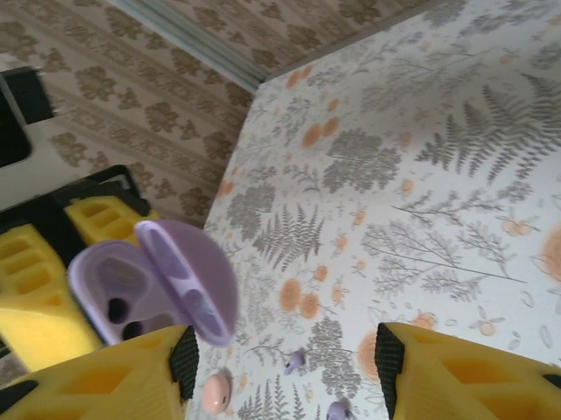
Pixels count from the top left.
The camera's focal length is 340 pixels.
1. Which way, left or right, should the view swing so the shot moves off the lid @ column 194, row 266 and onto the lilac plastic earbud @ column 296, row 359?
right
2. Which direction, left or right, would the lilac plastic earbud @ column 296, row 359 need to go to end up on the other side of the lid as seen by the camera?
left
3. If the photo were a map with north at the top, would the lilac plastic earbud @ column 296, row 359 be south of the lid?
yes
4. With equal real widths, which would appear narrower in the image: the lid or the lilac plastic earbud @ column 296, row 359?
the lilac plastic earbud
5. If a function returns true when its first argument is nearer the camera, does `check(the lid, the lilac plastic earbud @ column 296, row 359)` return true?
yes
